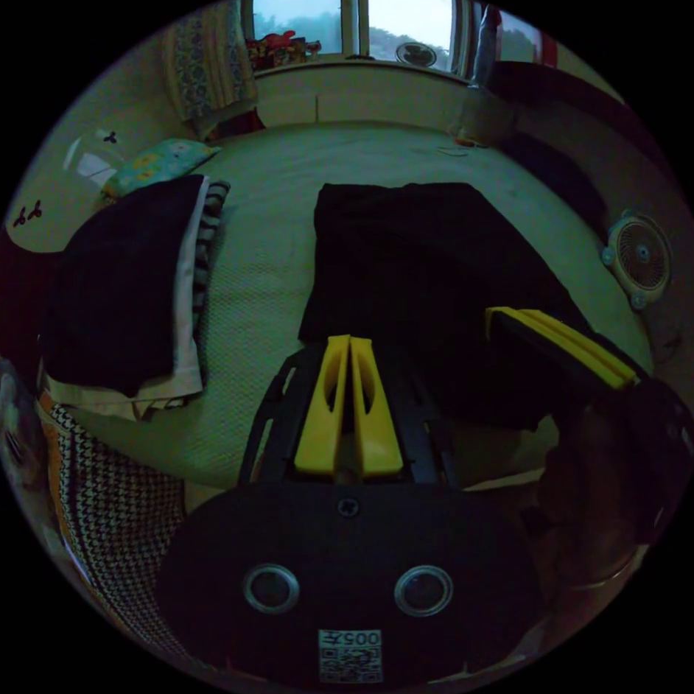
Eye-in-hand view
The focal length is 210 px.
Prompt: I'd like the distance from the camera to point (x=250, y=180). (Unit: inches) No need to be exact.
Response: I'd estimate 19 in.

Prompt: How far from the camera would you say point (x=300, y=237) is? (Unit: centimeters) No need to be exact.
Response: Approximately 36 cm.

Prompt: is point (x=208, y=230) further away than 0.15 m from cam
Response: yep

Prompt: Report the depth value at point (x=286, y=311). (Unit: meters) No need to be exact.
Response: It's 0.31 m away.

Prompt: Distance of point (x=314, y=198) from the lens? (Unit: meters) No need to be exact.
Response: I'd estimate 0.41 m.

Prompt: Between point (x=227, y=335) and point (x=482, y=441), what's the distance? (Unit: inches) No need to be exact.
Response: It comes to 16 in.

